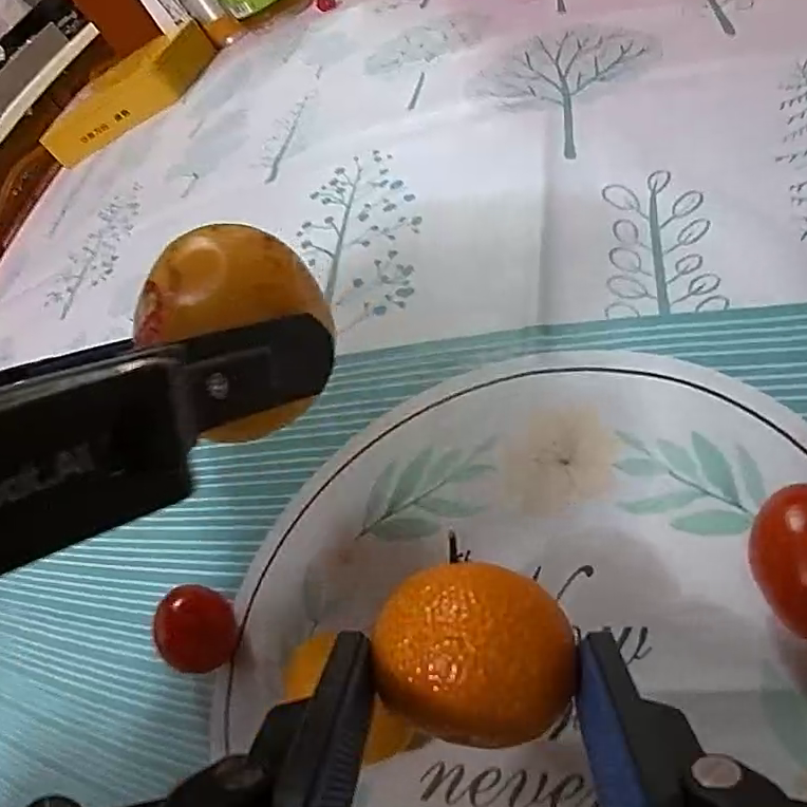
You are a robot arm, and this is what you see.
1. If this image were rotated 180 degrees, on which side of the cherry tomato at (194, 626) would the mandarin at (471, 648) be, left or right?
left
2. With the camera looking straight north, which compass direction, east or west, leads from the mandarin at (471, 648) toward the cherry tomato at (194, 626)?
west
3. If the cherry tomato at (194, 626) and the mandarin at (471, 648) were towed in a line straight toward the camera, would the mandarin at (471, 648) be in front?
yes
